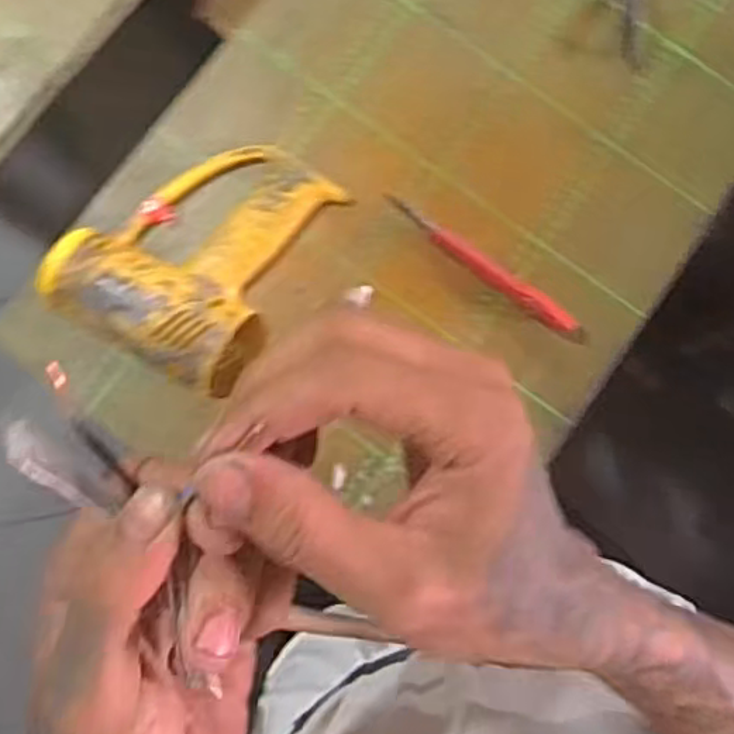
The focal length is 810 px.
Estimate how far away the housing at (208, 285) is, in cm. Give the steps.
Edges: (268, 146), (138, 358)
Physical size across the line of sight ≈ 18.7 cm
Apparent size = √((268 − 138)² + (358 − 146)²) = 249 px
Distance = focal length × physical size ÷ apparent size = 810 × 18.7 ÷ 249 = 60.8 cm
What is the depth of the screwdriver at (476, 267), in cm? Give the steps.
Edges: (392, 206), (583, 333)
Physical size across the line of sight ≈ 17.7 cm
Apparent size = √((583 − 392)² + (333 − 206)²) = 229 px
Distance = focal length × physical size ÷ apparent size = 810 × 17.7 ÷ 229 = 62.6 cm
